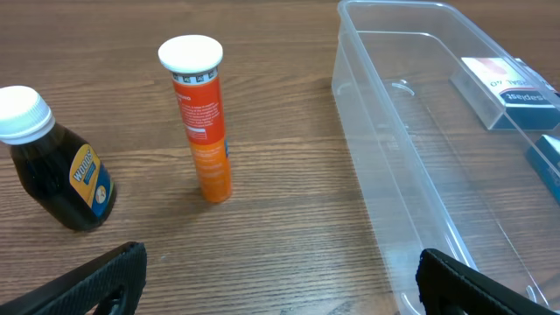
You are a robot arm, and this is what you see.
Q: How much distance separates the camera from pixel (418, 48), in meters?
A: approx. 0.341 m
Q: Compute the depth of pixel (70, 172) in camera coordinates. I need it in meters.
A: approx. 0.187 m
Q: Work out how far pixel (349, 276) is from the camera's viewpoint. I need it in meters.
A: approx. 0.214 m
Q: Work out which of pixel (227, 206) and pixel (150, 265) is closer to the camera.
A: pixel (150, 265)
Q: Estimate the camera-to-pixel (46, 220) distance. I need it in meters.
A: approx. 0.230 m
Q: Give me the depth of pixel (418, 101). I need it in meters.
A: approx. 0.363 m
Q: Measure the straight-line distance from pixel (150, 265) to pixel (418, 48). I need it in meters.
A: approx. 0.363 m
